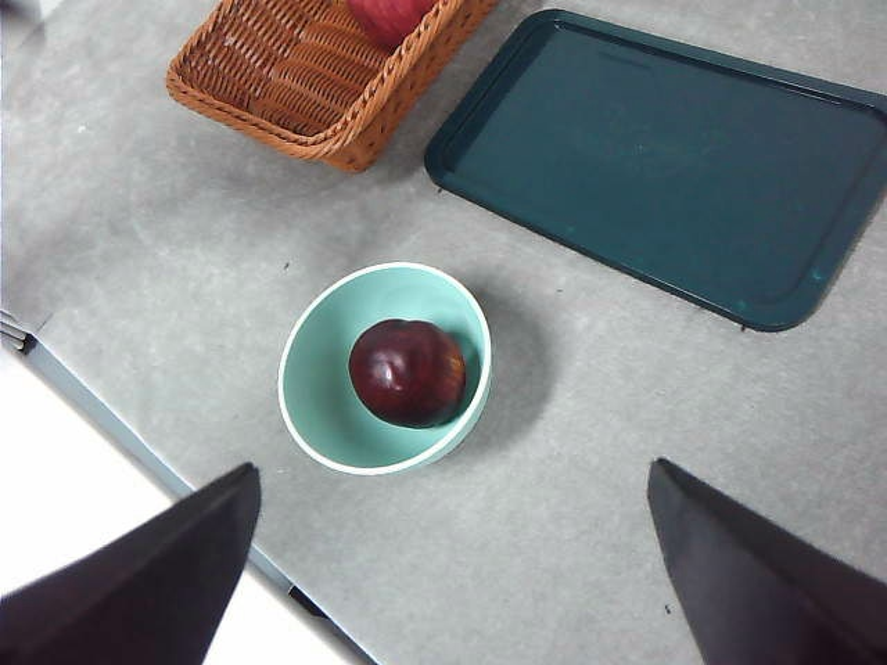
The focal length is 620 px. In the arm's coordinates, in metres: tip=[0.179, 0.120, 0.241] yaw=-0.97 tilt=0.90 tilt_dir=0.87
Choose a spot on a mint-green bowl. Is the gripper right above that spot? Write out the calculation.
Mint-green bowl: pixel (312, 402)
Going straight down, the gripper lands at: (594, 592)
Gap right in the image ~ -0.140 m
Gap up in the image ~ 0.096 m
Image right, in the arm's axes = (cos(yaw), sin(yaw)) = (cos(-0.97), sin(-0.97)) = (0.565, -0.825)
Image up, in the arm's axes = (-sin(yaw), cos(yaw)) = (0.825, 0.565)
Move = gap right * image right + gap up * image up = -0.140 * (0.565, -0.825) + 0.096 * (0.825, 0.565) = (0.000, 0.170) m
Goal = tip + move = (0.179, 0.120) + (0.000, 0.170) = (0.179, 0.290) m
Length of the move = sqrt(0.000**2 + 0.170**2) = 0.170 m
Lined up (within 0.02 m)? 0.170 >= 0.02, so no
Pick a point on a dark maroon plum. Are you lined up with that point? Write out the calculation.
Dark maroon plum: pixel (408, 371)
Going straight down, the gripper lands at: (594, 592)
Gap right in the image ~ -0.078 m
Gap up in the image ~ 0.101 m
Image right, in the arm's axes = (cos(yaw), sin(yaw)) = (cos(-0.97), sin(-0.97)) = (0.565, -0.825)
Image up, in the arm's axes = (-sin(yaw), cos(yaw)) = (0.825, 0.565)
Move = gap right * image right + gap up * image up = -0.078 * (0.565, -0.825) + 0.101 * (0.825, 0.565) = (0.039, 0.121) m
Goal = tip + move = (0.179, 0.120) + (0.039, 0.121) = (0.218, 0.241) m
Length of the move = sqrt(0.039**2 + 0.121**2) = 0.127 m
Lined up (within 0.02 m)? 0.127 >= 0.02, so no
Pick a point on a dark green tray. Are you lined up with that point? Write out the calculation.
Dark green tray: pixel (665, 158)
Going straight down, the gripper lands at: (594, 592)
Gap right in the image ~ 0.069 m
Gap up in the image ~ 0.248 m
Image right, in the arm's axes = (cos(yaw), sin(yaw)) = (cos(-0.97), sin(-0.97)) = (0.565, -0.825)
Image up, in the arm's axes = (-sin(yaw), cos(yaw)) = (0.825, 0.565)
Move = gap right * image right + gap up * image up = 0.069 * (0.565, -0.825) + 0.248 * (0.825, 0.565) = (0.244, 0.083) m
Goal = tip + move = (0.179, 0.120) + (0.244, 0.083) = (0.423, 0.203) m
Length of the move = sqrt(0.244**2 + 0.083**2) = 0.258 m
Lined up (within 0.02 m)? 0.258 >= 0.02, so no
